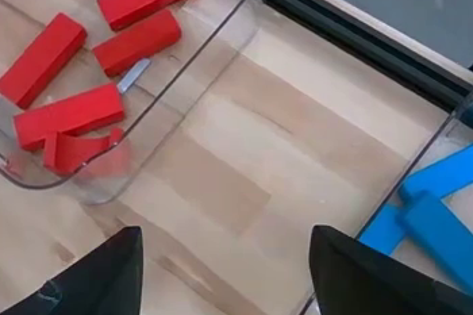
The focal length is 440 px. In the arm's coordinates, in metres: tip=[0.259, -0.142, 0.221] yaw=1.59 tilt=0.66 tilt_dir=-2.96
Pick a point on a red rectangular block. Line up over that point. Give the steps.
Red rectangular block: pixel (153, 34)
Spot straight below the gripper: (248, 287)
Offset right in the image ~ -0.073 m
Offset up in the image ~ 0.207 m
Image right, in the arm's axes = (cos(yaw), sin(yaw)) = (cos(1.59), sin(1.59)) = (-0.019, 1.000)
Image up, in the arm's axes = (-sin(yaw), cos(yaw)) = (-1.000, -0.019)
Move = offset right * image right + offset up * image up = -0.073 * (-0.019, 1.000) + 0.207 * (-1.000, -0.019) = (-0.206, -0.077) m
New position = tip + move = (0.259, -0.142) + (-0.206, -0.077) = (0.053, -0.219) m
Length of the move = sqrt((-0.206)**2 + (-0.077)**2) = 0.220 m
Already lined up (within 0.02 m)? 0.220 >= 0.02, so no
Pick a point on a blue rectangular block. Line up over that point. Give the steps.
Blue rectangular block: pixel (457, 171)
Spot straight below the gripper: (248, 287)
Offset right in the image ~ 0.157 m
Offset up in the image ~ 0.081 m
Image right, in the arm's axes = (cos(yaw), sin(yaw)) = (cos(1.59), sin(1.59)) = (-0.019, 1.000)
Image up, in the arm's axes = (-sin(yaw), cos(yaw)) = (-1.000, -0.019)
Move = offset right * image right + offset up * image up = 0.157 * (-0.019, 1.000) + 0.081 * (-1.000, -0.019) = (-0.084, 0.155) m
New position = tip + move = (0.259, -0.142) + (-0.084, 0.155) = (0.175, 0.013) m
Length of the move = sqrt((-0.084)**2 + 0.155**2) = 0.176 m
Already lined up (within 0.02 m)? 0.176 >= 0.02, so no
